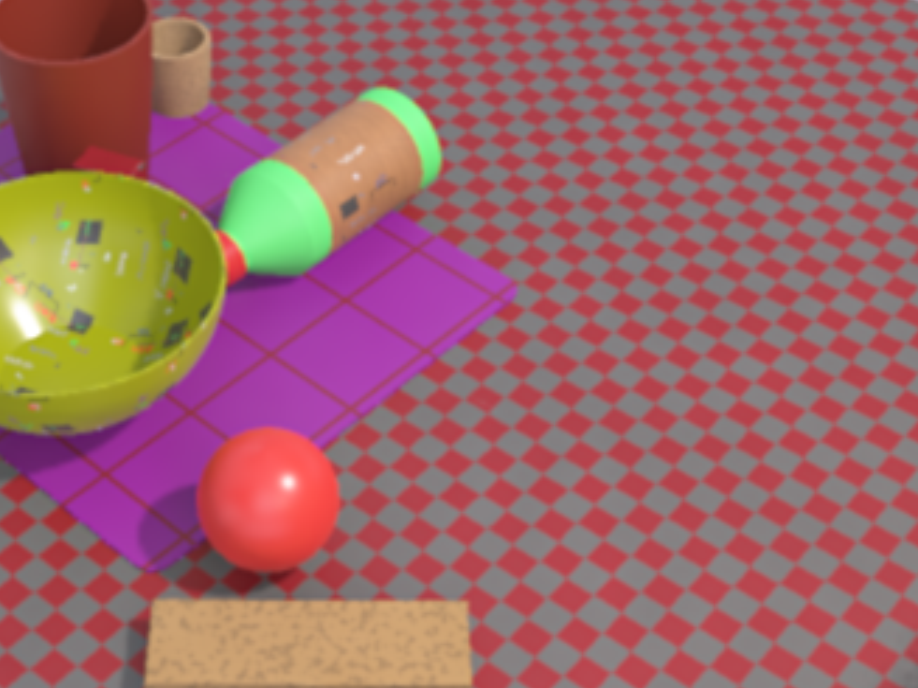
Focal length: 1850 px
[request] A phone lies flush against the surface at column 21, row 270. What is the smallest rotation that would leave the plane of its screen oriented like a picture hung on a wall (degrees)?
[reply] approx. 40°
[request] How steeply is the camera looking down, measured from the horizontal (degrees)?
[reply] approx. 44°
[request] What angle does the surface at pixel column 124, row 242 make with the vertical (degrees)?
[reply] approx. 33°
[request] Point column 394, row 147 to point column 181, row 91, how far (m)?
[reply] approx. 0.167m
